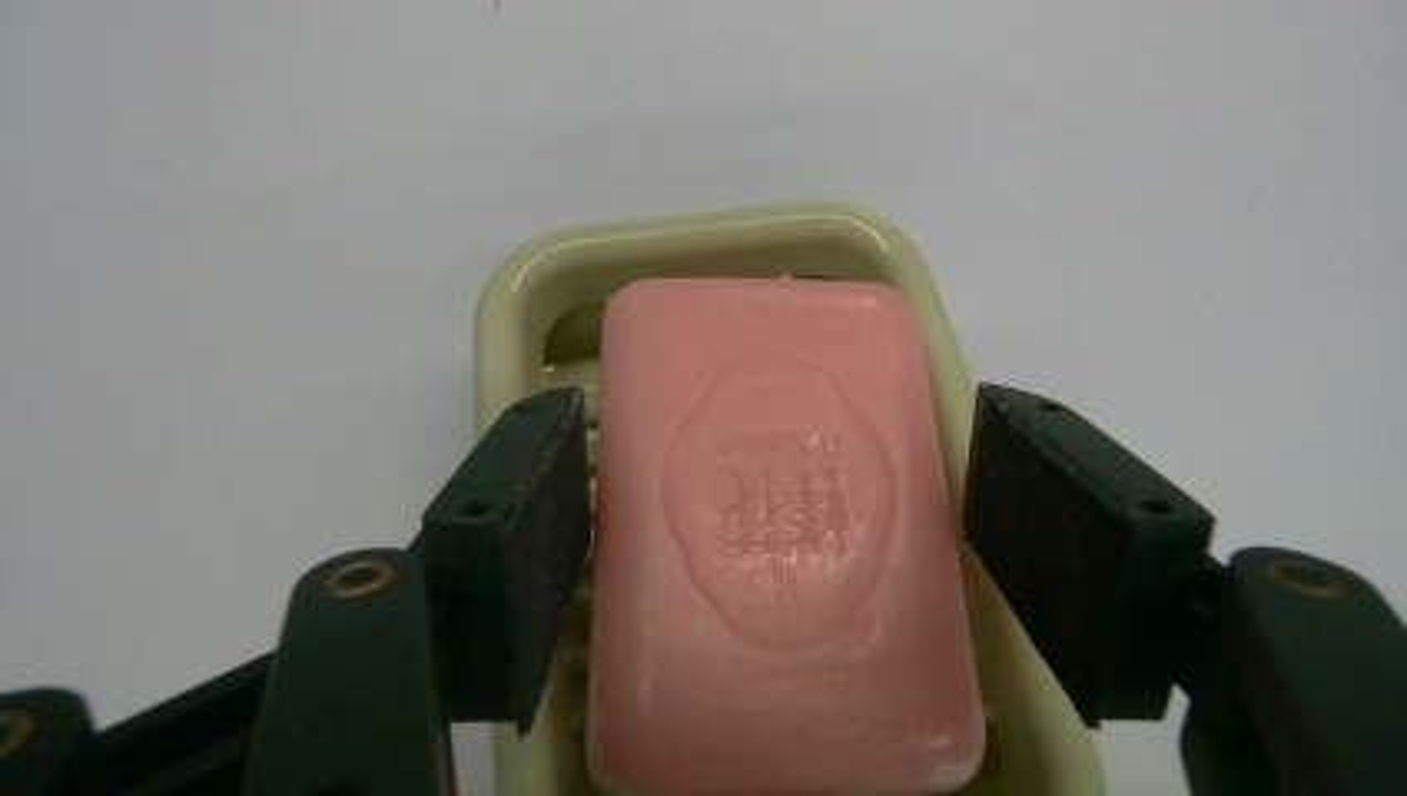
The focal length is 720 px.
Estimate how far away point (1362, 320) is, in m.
0.171
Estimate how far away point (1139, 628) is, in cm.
7.0
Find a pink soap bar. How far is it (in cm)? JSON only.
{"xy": [784, 671], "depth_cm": 7.8}
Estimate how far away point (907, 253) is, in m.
0.137
